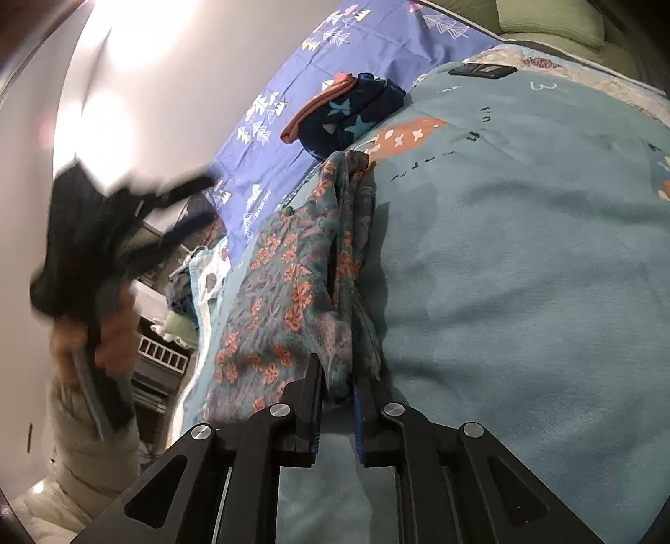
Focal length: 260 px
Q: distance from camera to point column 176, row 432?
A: 78.9 centimetres
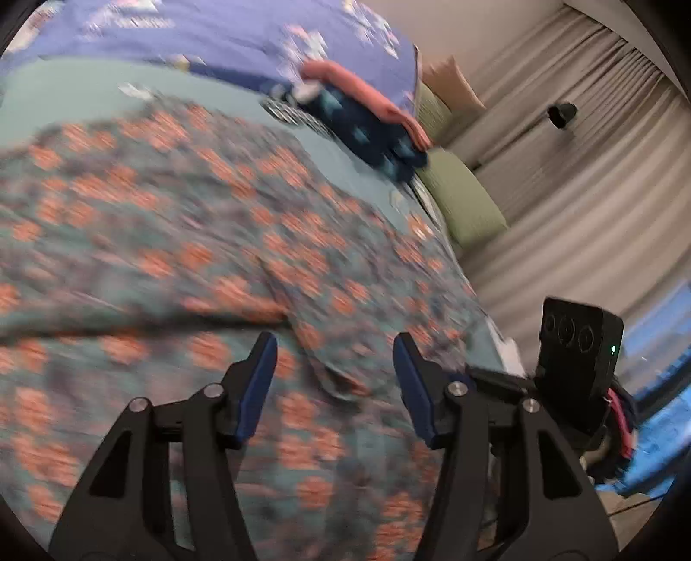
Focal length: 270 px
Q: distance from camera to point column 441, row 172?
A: 115.8 centimetres
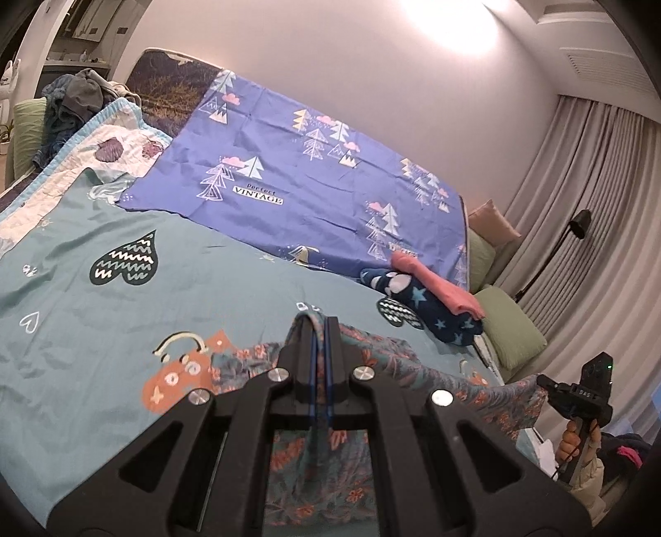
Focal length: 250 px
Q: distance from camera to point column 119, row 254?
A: 37.5 centimetres
